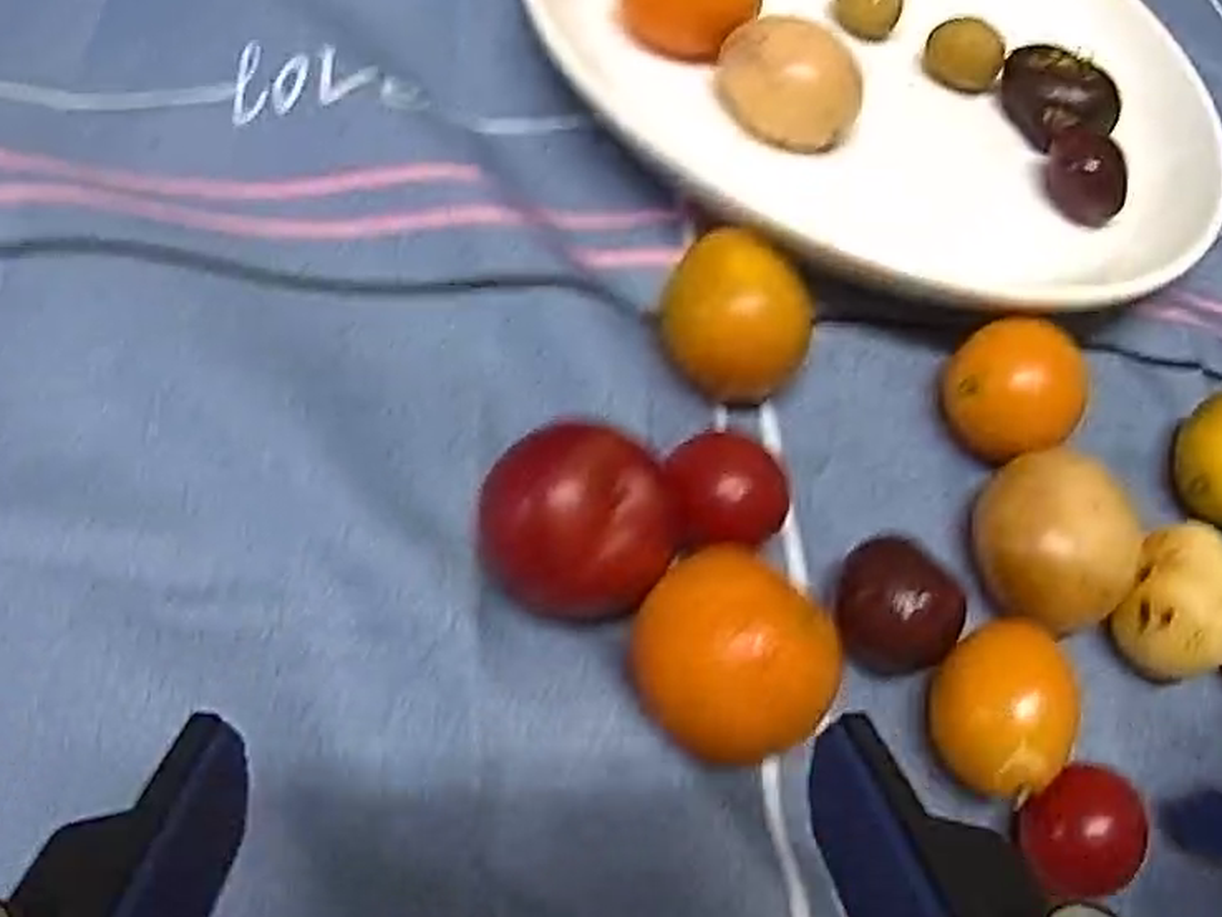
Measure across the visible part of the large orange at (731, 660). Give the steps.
True size ≈ 3.9 cm
Opposite edges: (667, 735), (798, 584)
Size in the image = √((798 − 667)² + (735 − 584)²) = 200 px
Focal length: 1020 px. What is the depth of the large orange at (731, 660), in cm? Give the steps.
Depth = focal length × true size / size in the image = 1020 × 3.9 / 200 = 19.9 cm
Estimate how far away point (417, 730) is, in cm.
20.7
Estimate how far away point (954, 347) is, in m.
0.268
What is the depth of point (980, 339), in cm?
24.3
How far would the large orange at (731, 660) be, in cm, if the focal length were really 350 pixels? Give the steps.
Depth = focal length × true size / size in the image = 350 × 3.9 / 200 = 6.8 cm
